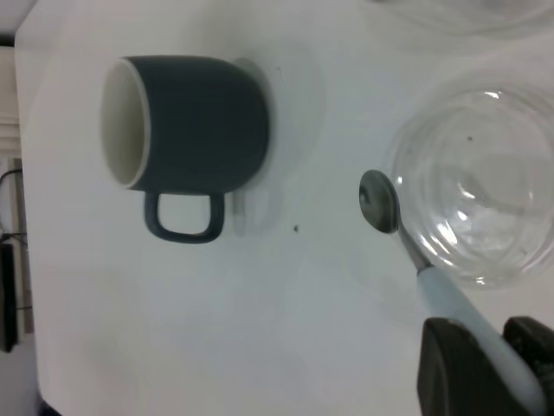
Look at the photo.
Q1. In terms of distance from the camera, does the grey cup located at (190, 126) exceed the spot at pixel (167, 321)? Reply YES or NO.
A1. NO

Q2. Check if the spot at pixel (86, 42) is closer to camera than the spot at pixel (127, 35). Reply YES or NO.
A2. NO

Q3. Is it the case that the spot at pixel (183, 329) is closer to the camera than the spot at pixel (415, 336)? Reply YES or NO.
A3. NO

